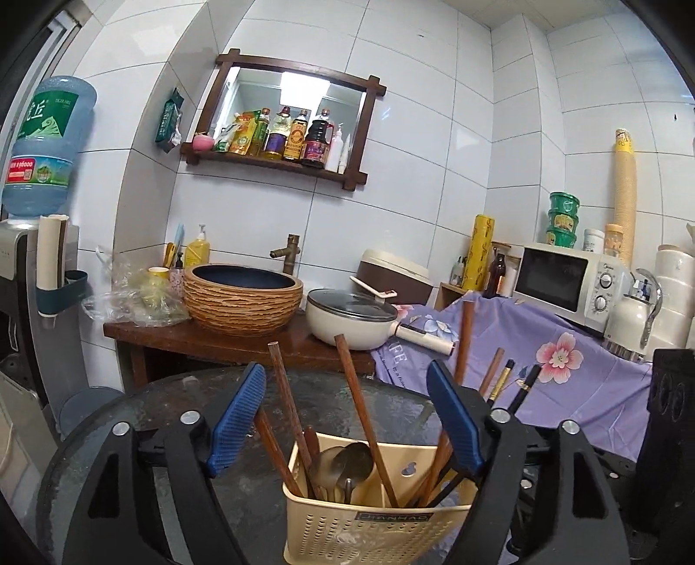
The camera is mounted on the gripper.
The metal spoons at <343, 466> are how far from the spot at pixel <420, 210>, in centimeters? Reply in plain English.
=> 118.1 centimetres
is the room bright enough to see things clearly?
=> yes, it's well lit
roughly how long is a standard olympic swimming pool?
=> 50 metres
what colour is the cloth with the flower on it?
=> purple
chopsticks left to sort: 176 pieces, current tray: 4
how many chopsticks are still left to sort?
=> 176 pieces
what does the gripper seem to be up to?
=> reaching for utensils in a holder
